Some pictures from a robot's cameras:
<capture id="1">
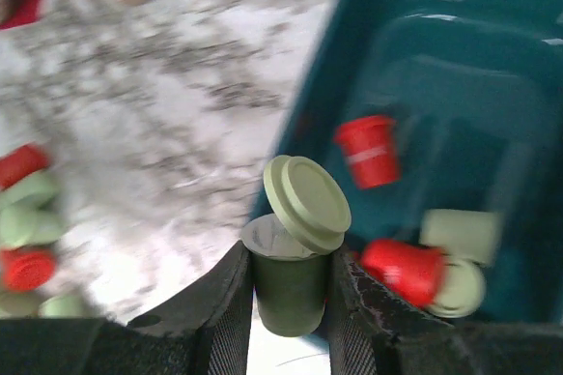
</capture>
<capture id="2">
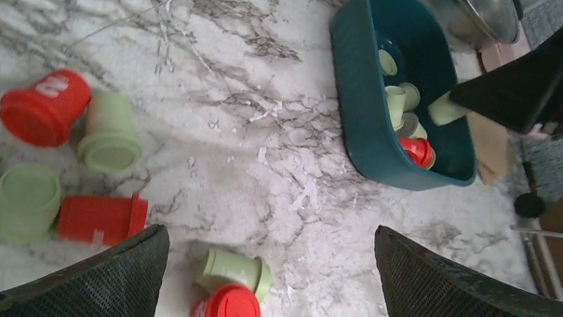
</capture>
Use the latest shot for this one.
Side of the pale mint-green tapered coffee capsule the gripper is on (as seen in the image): right
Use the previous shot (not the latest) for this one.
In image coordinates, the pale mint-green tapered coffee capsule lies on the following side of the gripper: left.
